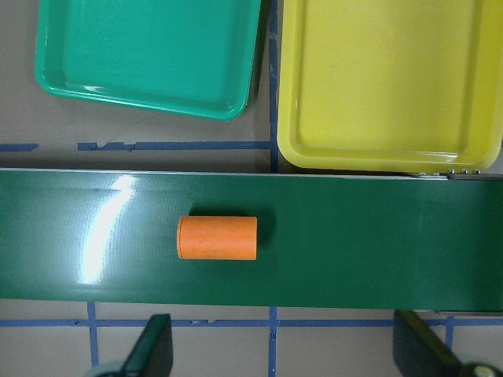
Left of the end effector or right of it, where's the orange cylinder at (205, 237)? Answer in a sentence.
Aligning the TCP with the orange cylinder at (205, 237) requires a shift to the left.
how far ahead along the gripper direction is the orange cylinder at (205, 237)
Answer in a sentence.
Projected onto the approach axis, the distance from the fingertips to the orange cylinder at (205, 237) comes to 0.208 m.
